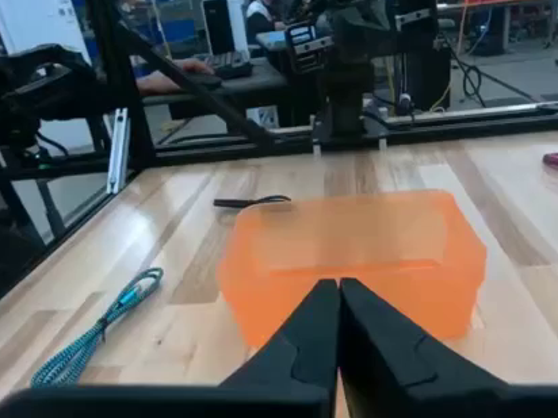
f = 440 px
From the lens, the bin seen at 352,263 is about 42.4 cm away.
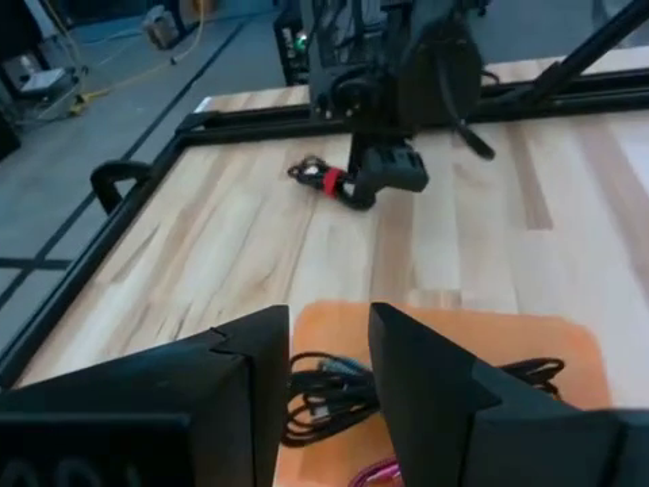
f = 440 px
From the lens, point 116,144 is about 284.4 cm away.
